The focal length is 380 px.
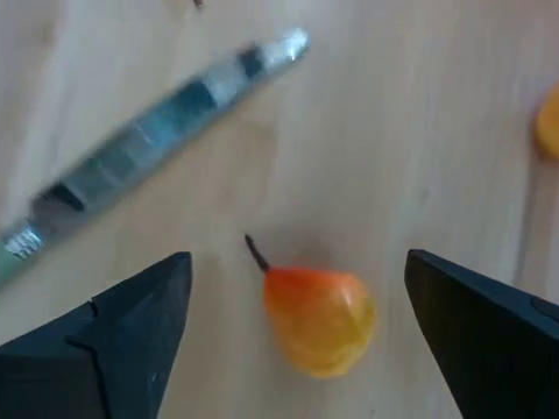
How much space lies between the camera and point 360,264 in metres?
0.127

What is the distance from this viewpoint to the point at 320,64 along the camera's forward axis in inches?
5.35

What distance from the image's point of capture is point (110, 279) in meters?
0.127

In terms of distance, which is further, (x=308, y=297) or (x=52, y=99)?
(x=52, y=99)

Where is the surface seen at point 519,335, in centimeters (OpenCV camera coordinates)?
(4.2, 2.2, 6.7)

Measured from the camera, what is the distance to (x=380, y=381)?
0.123 m

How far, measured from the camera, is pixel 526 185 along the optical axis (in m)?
0.131

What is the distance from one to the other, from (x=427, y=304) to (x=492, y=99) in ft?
0.270

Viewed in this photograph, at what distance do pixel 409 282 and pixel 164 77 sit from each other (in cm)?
10.7

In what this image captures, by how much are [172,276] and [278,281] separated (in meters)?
0.034

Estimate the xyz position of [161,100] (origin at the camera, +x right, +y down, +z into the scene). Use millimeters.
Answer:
(-42, -38, 133)

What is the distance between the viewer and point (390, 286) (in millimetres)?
126

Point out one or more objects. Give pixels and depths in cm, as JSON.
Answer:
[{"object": "small red-orange stemmed fruit", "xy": [317, 319], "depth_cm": 10.3}]

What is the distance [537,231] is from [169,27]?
147 mm

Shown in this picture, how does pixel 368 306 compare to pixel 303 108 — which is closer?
pixel 368 306

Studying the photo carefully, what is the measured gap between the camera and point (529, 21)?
0.138m

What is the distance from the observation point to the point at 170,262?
9.8 centimetres
